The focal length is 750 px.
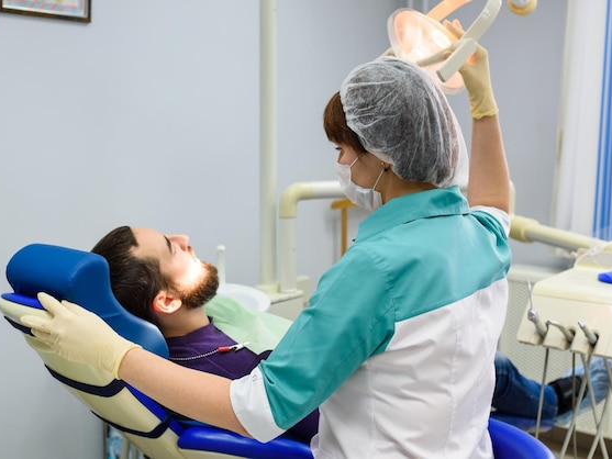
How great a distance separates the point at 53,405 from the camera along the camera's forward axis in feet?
7.47

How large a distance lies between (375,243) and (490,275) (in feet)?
0.80

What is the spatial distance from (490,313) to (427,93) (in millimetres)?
399

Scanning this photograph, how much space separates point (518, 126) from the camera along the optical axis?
128 inches

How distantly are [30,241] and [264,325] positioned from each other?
0.76 m

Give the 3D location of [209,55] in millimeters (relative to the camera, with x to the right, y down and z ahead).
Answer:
(-343, -618, 2639)

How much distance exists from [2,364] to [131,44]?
1.06m

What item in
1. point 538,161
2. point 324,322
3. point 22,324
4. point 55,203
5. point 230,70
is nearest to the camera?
point 324,322

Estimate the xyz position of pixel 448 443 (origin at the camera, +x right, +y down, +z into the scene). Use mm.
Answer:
(241, 360, 1260)

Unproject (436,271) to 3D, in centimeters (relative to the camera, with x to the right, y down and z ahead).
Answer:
(20, 7, 117)

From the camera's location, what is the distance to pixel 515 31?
3.22 m

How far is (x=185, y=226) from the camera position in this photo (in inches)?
103

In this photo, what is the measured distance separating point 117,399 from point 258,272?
1537 mm

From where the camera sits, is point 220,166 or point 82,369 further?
point 220,166

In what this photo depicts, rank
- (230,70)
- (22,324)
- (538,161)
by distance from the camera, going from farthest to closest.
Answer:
(538,161) → (230,70) → (22,324)

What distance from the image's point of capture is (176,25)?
2.52 m

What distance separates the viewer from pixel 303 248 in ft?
10.5

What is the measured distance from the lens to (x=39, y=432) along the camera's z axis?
2.25 metres

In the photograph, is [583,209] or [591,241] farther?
[583,209]

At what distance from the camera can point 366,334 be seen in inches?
44.6

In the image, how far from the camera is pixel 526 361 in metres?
3.06

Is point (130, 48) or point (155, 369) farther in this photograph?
point (130, 48)

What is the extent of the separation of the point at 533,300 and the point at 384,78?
0.92m
